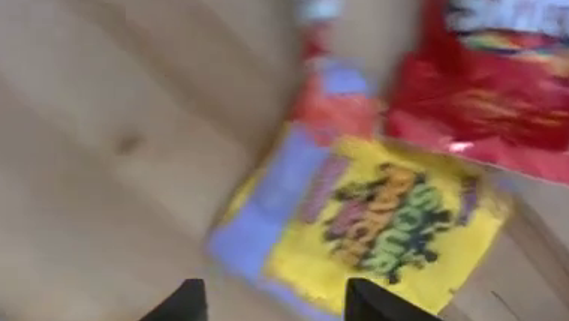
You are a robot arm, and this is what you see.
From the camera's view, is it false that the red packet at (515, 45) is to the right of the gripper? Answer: no
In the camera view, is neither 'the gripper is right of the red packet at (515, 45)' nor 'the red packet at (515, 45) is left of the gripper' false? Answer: no
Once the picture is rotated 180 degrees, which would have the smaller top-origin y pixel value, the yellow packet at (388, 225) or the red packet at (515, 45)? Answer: the yellow packet
